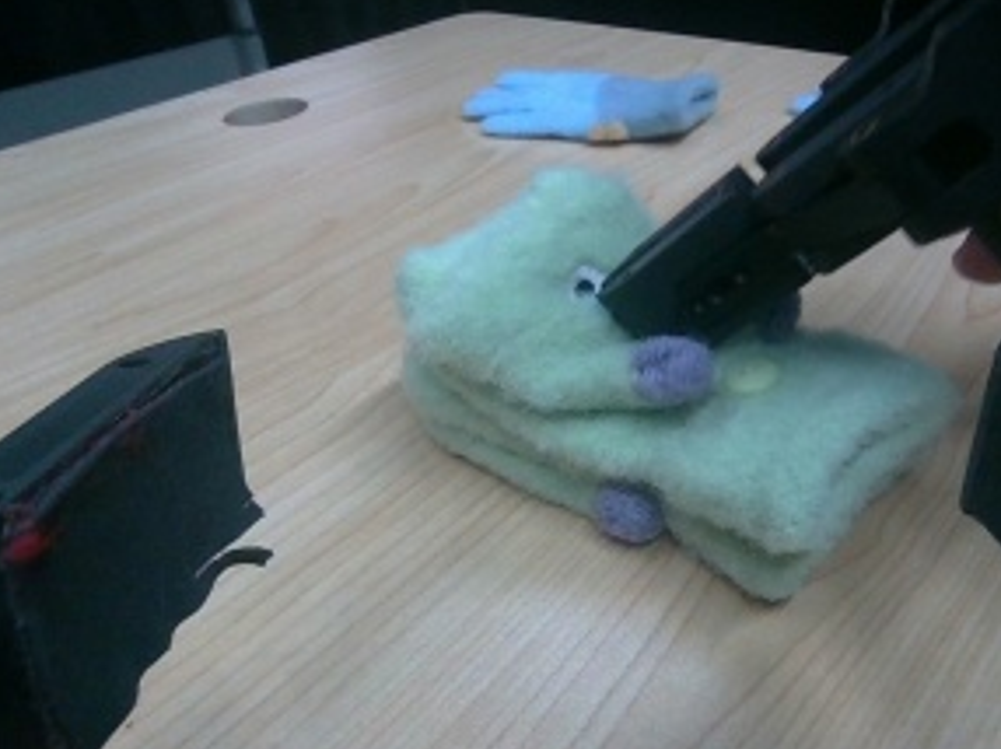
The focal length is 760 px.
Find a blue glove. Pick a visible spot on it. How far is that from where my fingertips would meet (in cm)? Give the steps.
Where the fingertips would meet: at (596, 390), depth ≈ 11.4 cm
Blue glove: at (540, 103), depth ≈ 39.4 cm
Forward = object depth - fingertip depth = 39.4 - 11.4 = 28.0 cm
Right of the fingertips ≈ -0.5 cm
Down from the fingertips ≈ -13.0 cm
Distance = √(forward² + right² + down²) = √(28.0² + (-0.5)² + (-13.0)²) = 30.9 cm
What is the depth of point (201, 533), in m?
0.08
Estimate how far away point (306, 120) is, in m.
0.43
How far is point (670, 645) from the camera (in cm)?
14.5
